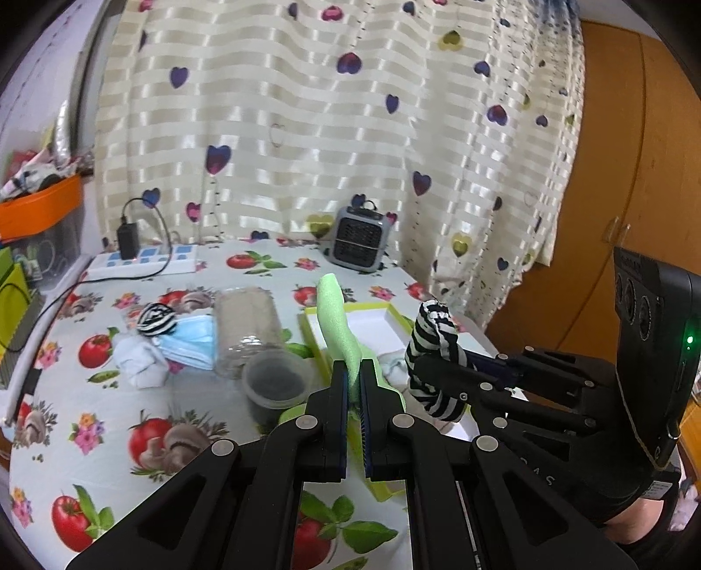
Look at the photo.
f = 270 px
the spot at pixel (x=517, y=256) camera range (cm) ... 82.6
the light green cloth at pixel (x=338, y=320) camera depth (cm) ... 13.0
farther one between the grey heater at pixel (x=359, y=239) and the spot at pixel (x=416, y=234) ... spot at pixel (x=416, y=234)
the blue face mask at pixel (x=193, y=344) z distance from camera (cm) ... 29.0
the spot at pixel (x=376, y=126) depth beyond the spot at pixel (x=291, y=346) (cm) ... 17.5
the round tub at pixel (x=274, y=386) depth value (cm) ... 24.2
distance camera to the white sock at pixel (x=140, y=364) (cm) ... 23.4
range to the spot at pixel (x=369, y=135) (cm) ... 55.7
